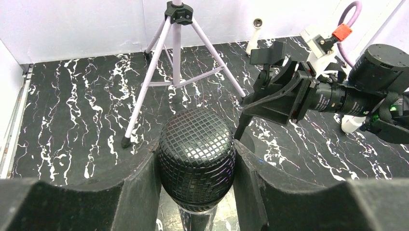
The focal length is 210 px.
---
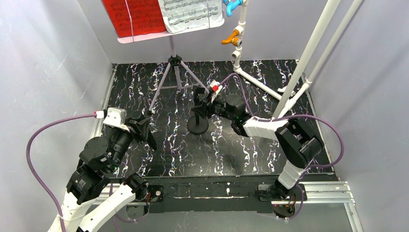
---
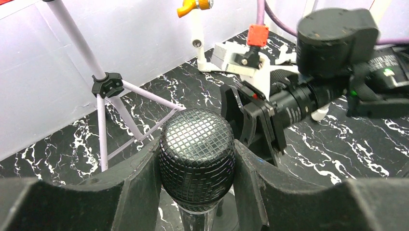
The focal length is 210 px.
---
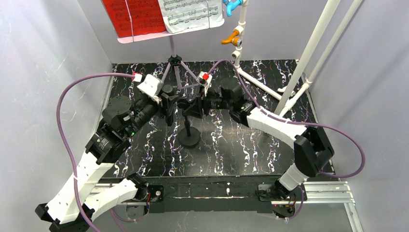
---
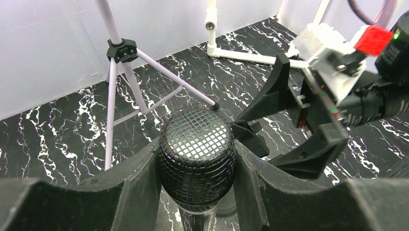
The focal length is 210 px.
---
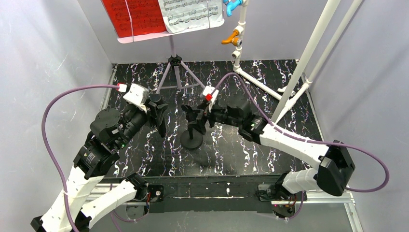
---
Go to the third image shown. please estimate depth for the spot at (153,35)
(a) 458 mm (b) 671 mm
(b) 671 mm

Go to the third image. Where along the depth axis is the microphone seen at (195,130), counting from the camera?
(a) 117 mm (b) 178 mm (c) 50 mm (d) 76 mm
(a) 117 mm

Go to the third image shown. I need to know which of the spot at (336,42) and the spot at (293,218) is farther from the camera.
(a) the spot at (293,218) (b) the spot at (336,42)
(b) the spot at (336,42)

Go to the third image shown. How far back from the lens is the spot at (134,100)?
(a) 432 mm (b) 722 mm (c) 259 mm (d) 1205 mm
(b) 722 mm

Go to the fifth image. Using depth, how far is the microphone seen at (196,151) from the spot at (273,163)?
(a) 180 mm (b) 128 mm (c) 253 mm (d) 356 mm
(a) 180 mm

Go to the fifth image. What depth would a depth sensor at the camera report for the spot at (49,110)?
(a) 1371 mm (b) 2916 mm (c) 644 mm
(c) 644 mm

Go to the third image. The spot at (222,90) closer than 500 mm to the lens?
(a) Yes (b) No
(a) Yes

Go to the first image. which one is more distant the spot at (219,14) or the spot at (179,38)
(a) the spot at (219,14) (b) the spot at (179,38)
(a) the spot at (219,14)

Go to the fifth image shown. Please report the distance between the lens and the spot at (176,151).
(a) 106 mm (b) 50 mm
(a) 106 mm

